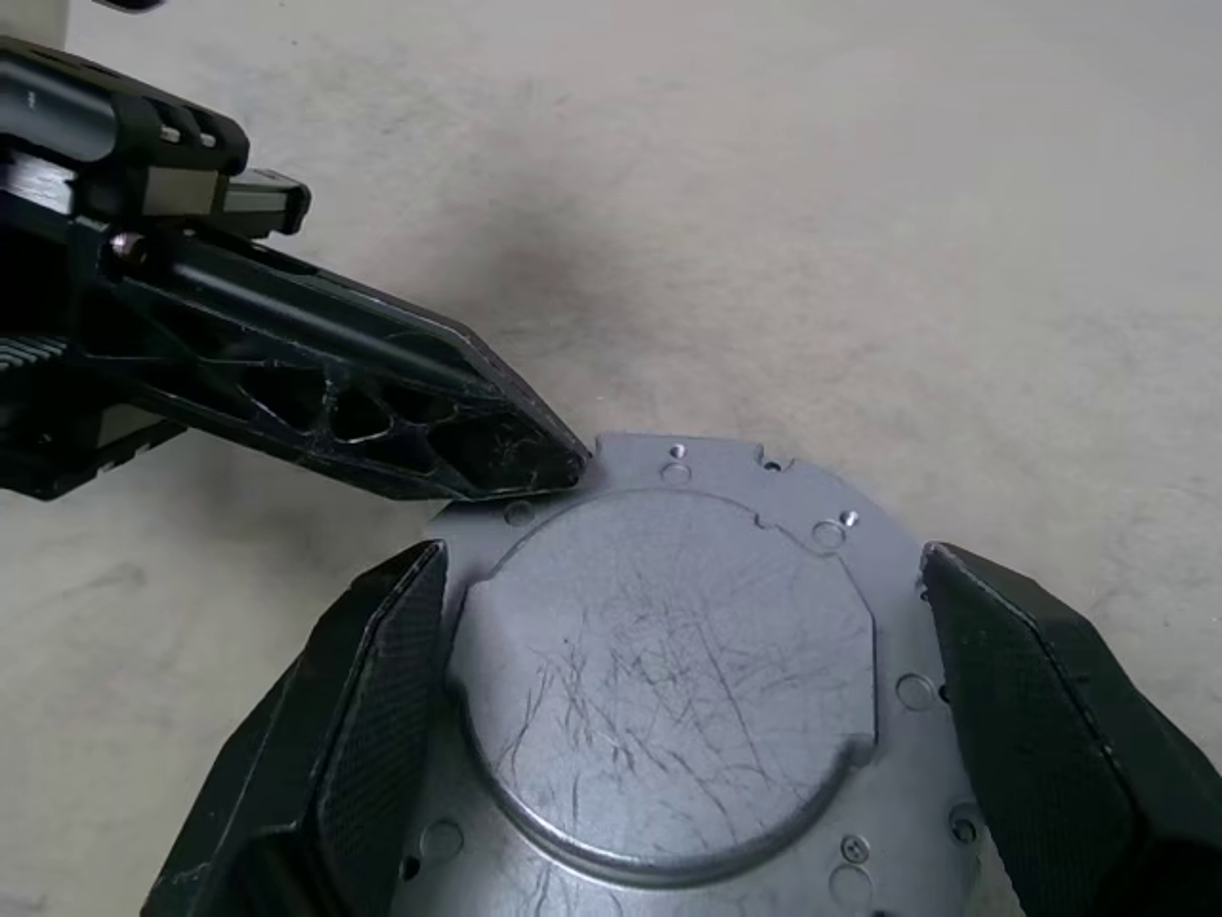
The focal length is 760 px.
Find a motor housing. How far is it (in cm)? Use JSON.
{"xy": [669, 669], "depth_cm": 9.3}
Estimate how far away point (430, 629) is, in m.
0.094
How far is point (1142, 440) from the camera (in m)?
0.156
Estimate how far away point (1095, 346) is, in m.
0.177
